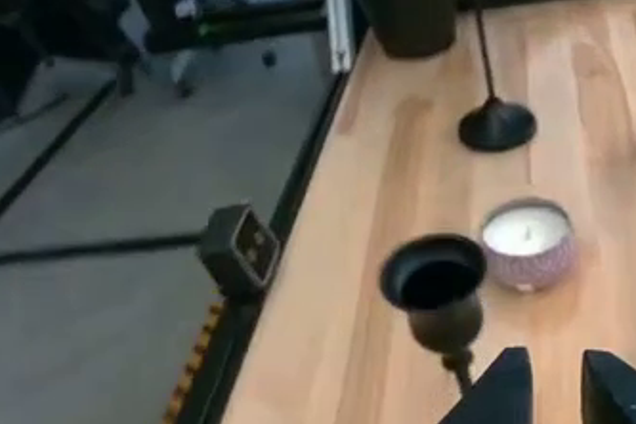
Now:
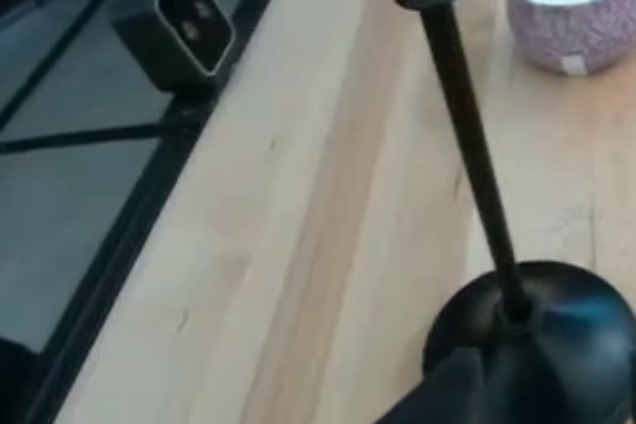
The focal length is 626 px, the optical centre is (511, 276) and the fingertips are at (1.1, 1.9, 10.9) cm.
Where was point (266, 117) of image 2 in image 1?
[304, 318]
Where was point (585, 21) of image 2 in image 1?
[532, 265]
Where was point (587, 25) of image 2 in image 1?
[533, 267]
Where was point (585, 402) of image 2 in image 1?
out of view
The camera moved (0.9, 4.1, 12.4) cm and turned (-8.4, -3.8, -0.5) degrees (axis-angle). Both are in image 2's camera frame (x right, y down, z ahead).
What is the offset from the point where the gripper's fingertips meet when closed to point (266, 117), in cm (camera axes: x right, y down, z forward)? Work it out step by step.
Match in image 1: (304, 318)
Lens distortion: small
With the camera's turn undone = (304, 318) rotated by (8.4, 3.8, 0.5) degrees = (349, 225)
Disparity in y = 225 - 117 = 108 px
Pixels from centre = 225 - 276 = -51 px
Depth = (focal length * move down - pixels from centre * move ahead) / disparity = (626 * 4.1 - (-51) * 12.4) / 108 = (2566.6 - (-632.4)) / 108 = 3199 / 108 = 29.6 cm
Right of the camera = (x - centre x) * depth / focal length = (266 - 511) * 29.6 / 626 = -11.6 cm
Down from the camera = (y - centre y) * depth / focal length = (117 - 276) * 29.6 / 626 = -7.5 cm
Offset = (right, down, depth) - fingertips = (-11.6, -7.5, 29.6) - (1.1, 1.9, 10.9) = (-12.7, -9.4, 18.7) cm
If I closed now, would that point be between the fingertips? no
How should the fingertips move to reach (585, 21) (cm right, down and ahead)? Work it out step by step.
Match in image 1: (532, 265)
Lens distortion: small
With the camera's turn undone = (532, 265) rotated by (8.4, 3.8, 0.5) degrees = (575, 172)
Disparity in y = 172 - 21 = 151 px
Pixels from centre = 172 - 276 = -104 px
Depth = (focal length * move down - pixels from centre * move ahead) / disparity = (626 * 4.1 - (-104) * 12.4) / 151 = (2566.6 - (-1289.6)) / 151 = 3856.2 / 151 = 25.5 cm
Right of the camera = (x - centre x) * depth / focal length = (585 - 511) * 25.5 / 626 = 3.0 cm
Down from the camera = (y - centre y) * depth / focal length = (21 - 276) * 25.5 / 626 = -10.4 cm
Offset = (right, down, depth) - fingertips = (3.0, -10.4, 25.5) - (1.1, 1.9, 10.9) = (1.9, -12.3, 14.6) cm
If I closed now, would that point be between the fingertips? no
